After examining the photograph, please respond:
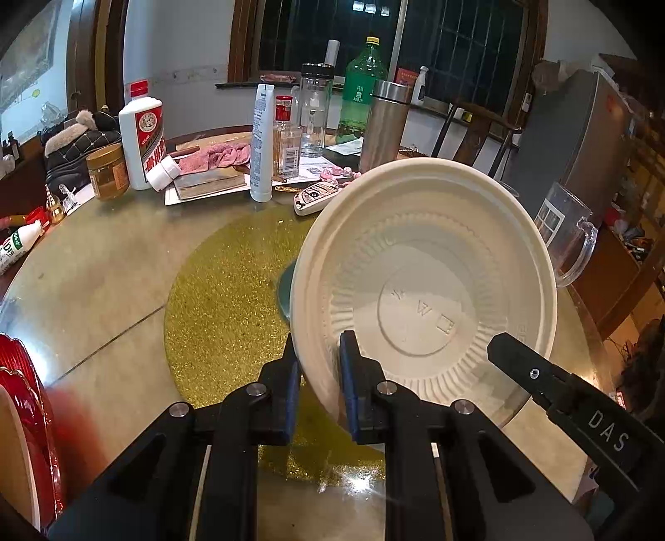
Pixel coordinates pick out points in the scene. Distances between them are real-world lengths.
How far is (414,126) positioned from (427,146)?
0.152m

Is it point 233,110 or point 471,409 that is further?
point 233,110

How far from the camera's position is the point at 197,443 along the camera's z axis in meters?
0.060

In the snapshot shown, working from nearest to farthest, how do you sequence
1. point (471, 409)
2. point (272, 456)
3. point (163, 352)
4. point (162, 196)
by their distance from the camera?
1. point (471, 409)
2. point (272, 456)
3. point (163, 352)
4. point (162, 196)

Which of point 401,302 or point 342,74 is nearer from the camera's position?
point 401,302

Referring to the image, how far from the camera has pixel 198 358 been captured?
17.5 cm

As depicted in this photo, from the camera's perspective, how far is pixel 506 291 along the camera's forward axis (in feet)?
0.426

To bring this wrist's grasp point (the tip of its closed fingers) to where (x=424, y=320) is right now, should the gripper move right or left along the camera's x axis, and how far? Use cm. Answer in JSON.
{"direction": "right", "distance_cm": 6.3}

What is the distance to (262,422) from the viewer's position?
68 millimetres

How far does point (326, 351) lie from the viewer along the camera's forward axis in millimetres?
108

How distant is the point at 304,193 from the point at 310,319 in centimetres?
26.2

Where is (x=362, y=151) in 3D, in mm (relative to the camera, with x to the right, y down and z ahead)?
(75, -215, 415)

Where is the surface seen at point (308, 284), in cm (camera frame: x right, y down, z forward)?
(-0.5, 0.5, 10.4)

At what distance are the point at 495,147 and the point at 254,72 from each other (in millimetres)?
1588

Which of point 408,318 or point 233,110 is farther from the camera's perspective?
point 233,110

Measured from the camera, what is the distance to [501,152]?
0.858 m

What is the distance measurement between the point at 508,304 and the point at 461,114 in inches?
61.65

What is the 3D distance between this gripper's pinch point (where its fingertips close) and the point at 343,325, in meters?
0.015

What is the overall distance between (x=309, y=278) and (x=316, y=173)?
36.9cm

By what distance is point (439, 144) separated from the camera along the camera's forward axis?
1180 millimetres

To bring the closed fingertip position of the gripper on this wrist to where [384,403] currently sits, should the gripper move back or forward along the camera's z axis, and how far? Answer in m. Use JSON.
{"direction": "back", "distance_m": 0.059}

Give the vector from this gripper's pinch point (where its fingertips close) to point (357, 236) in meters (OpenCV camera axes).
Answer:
(0.020, -0.054, 0.005)

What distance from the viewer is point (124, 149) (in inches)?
11.28

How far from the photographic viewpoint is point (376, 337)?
0.140 metres

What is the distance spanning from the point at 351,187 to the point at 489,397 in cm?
13.7

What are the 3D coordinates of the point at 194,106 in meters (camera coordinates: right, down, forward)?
(-0.787, -1.040, 1.218)

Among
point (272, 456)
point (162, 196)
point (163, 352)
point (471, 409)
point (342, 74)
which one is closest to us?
point (471, 409)
